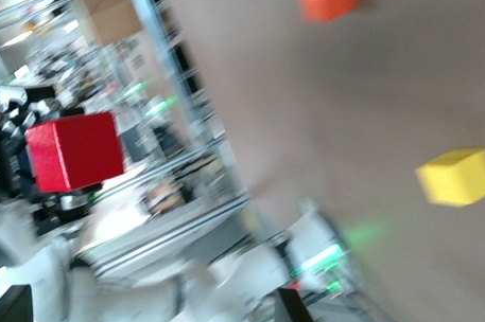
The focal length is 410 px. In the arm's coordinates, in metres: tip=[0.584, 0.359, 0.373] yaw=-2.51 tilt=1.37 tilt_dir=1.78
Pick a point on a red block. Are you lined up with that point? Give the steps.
Red block: at (73, 150)
Spot straight below the gripper: right of the picture
Gap right in the picture ≈ -0.112 m
Gap up in the picture ≈ -0.089 m
Picture right, in the arm's axes = (cos(yaw), sin(yaw)) = (cos(-2.51), sin(-2.51)) = (-0.807, -0.590)
Picture up, in the arm's axes = (-sin(yaw), cos(yaw)) = (0.590, -0.807)
Move = gap right · picture right + gap up · picture up = -0.112 · (-0.807, -0.590) + (-0.089) · (0.590, -0.807) = (0.038, 0.138) m
New position = tip + move = (0.584, 0.359) + (0.038, 0.138) = (0.622, 0.497) m
Distance to move = √(0.038² + 0.138²) = 0.143 m
Lined up (within 0.02 m)? 0.143 ≥ 0.02, so no
